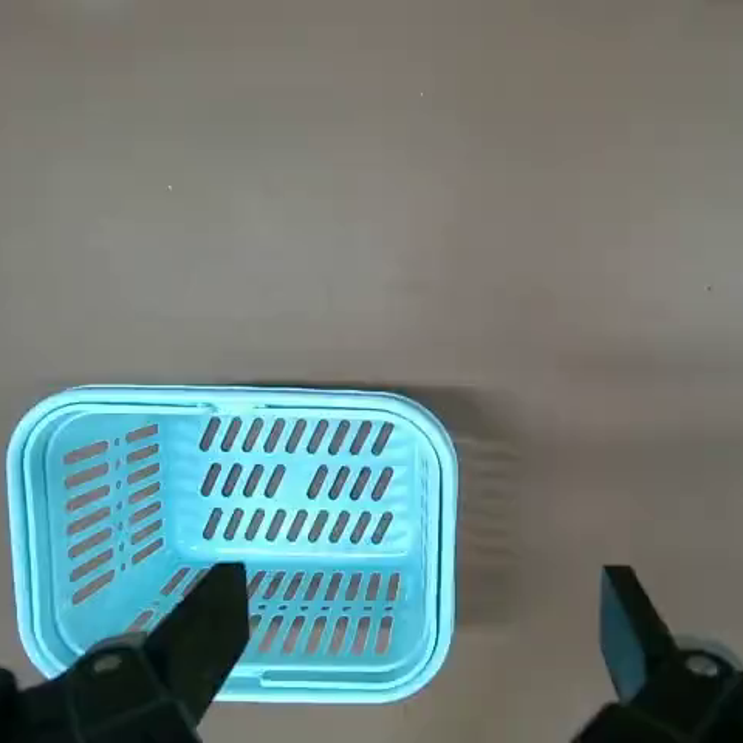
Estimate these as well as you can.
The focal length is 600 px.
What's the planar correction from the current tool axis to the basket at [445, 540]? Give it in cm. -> left: 0.7cm / down: 10.0cm
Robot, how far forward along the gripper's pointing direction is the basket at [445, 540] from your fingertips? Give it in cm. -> 26.7cm
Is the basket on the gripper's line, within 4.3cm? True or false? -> false
